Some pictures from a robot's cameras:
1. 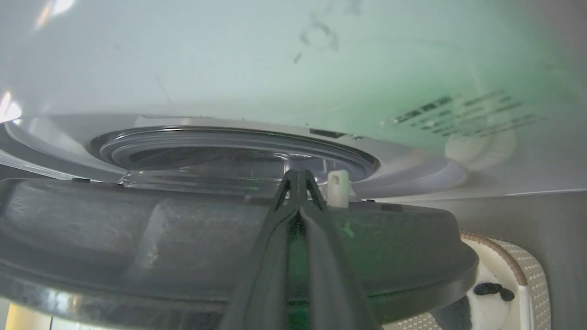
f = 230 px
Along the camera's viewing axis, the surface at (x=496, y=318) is 328 mm out.
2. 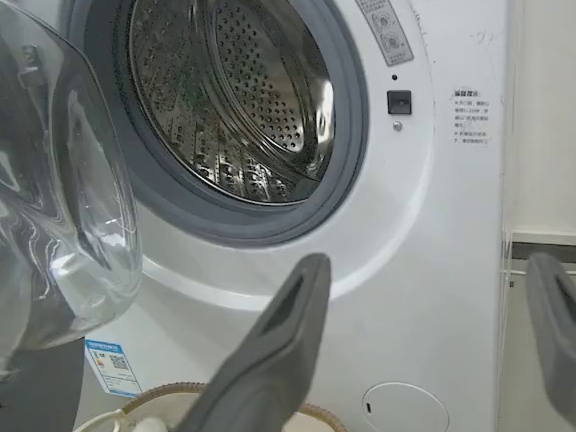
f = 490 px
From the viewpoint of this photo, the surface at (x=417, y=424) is 593 mm away.
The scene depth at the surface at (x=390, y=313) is 527 mm.
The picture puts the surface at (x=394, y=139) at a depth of 456 mm.
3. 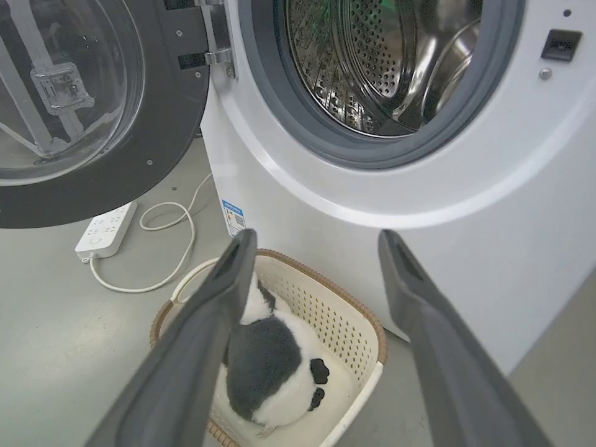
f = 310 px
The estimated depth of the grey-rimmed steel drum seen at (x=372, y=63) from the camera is 666 mm.
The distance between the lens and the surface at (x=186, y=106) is 457 mm.
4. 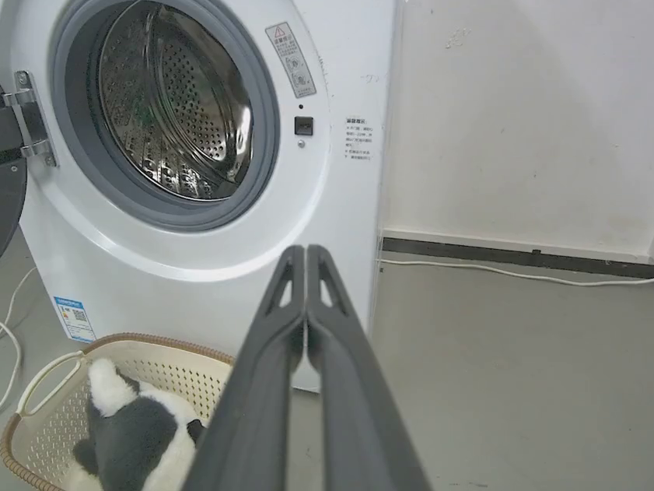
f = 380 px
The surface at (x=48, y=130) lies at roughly 522 mm from the camera.
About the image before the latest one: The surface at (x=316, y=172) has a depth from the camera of 465 mm.
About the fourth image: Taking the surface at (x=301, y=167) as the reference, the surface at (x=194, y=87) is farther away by 324 mm.
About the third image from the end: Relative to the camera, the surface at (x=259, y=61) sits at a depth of 871 mm.
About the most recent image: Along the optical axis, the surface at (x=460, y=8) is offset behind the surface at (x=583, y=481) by 207 mm.
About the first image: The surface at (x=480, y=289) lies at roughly 342 mm from the camera.
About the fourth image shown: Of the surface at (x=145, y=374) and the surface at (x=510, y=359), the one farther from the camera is the surface at (x=510, y=359).
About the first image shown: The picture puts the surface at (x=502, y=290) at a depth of 334 mm.
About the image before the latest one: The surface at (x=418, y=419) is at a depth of 448 mm.
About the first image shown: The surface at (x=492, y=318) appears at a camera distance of 330 mm.
